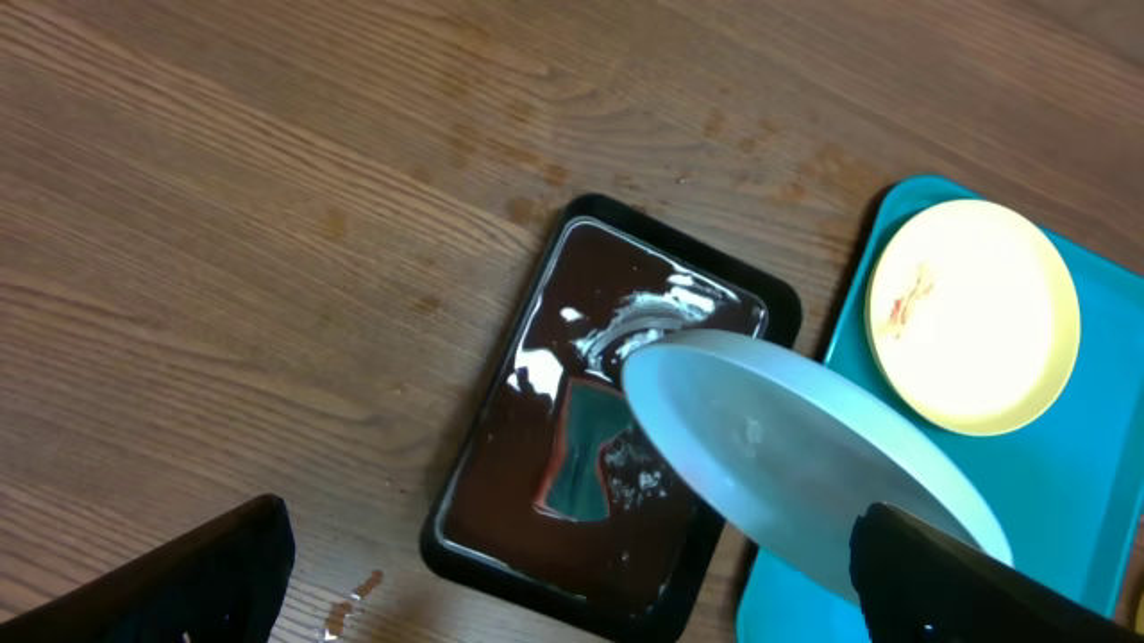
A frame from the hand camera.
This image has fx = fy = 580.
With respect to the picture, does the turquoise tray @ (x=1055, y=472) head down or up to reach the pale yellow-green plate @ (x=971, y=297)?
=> Up
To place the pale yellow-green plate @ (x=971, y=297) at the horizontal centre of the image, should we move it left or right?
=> Left
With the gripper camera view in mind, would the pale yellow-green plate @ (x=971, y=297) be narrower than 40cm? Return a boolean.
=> True
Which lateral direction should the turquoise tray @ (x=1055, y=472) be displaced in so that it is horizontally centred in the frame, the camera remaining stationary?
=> Left
